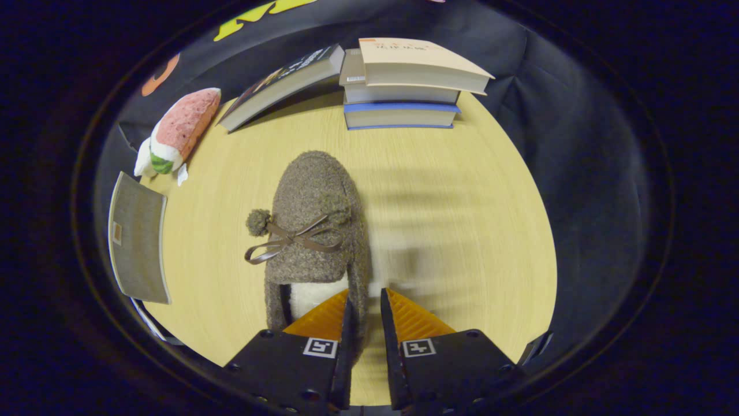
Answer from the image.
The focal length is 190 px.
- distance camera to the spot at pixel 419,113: 9 inches
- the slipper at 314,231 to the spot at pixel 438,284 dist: 5 inches
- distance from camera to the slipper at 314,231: 5 inches
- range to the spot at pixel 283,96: 8 inches
